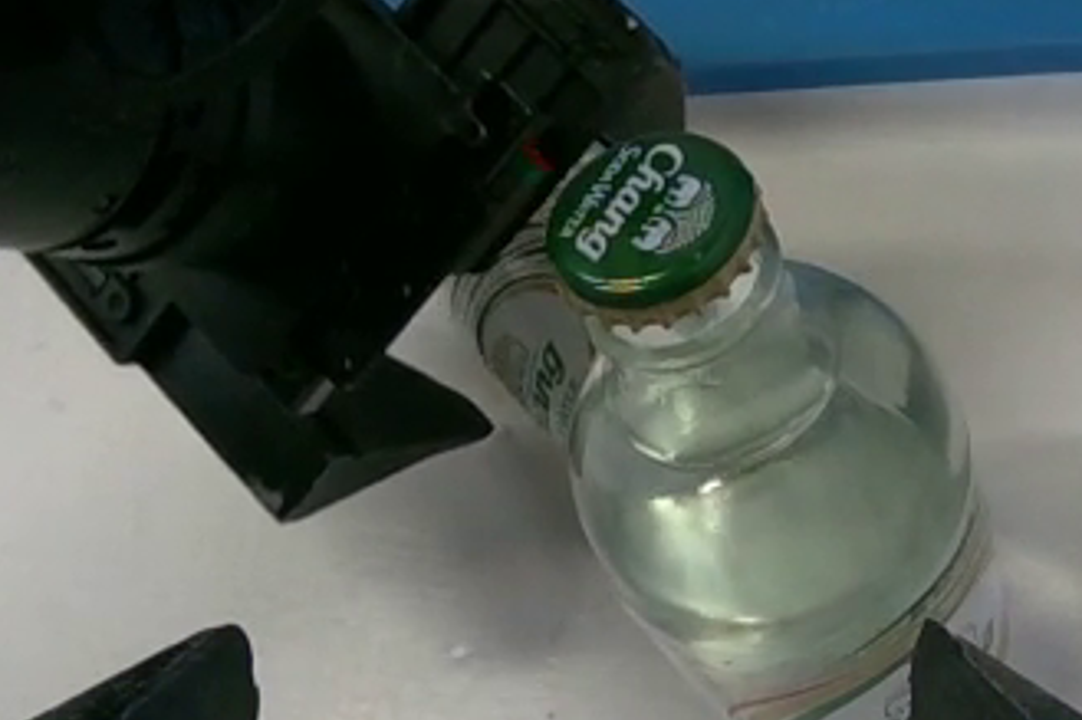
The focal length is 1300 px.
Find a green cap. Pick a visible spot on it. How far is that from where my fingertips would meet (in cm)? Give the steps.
Where the fingertips would meet: at (576, 666), depth ≈ 14.9 cm
Green cap: at (649, 225), depth ≈ 16.1 cm
Forward = object depth − fingertip depth = 16.1 − 14.9 = 1.2 cm
Right of the fingertips ≈ 0.9 cm
Down from the fingertips ≈ -5.3 cm
Straight-line distance = √(forward² + right² + down²) = √(1.2² + 0.9² + (-5.3)²) = 5.5 cm
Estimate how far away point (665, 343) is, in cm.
16.8
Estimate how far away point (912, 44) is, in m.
0.373
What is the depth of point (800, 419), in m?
0.182
